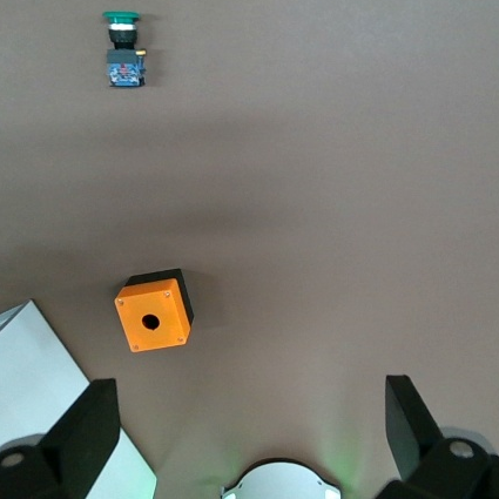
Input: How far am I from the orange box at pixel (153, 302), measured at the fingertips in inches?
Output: 16 in.
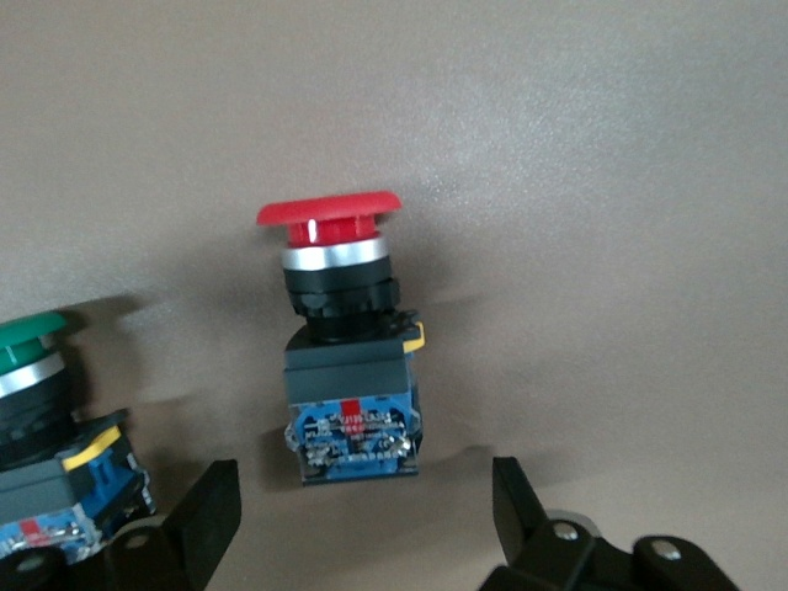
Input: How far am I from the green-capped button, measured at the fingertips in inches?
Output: 4 in.
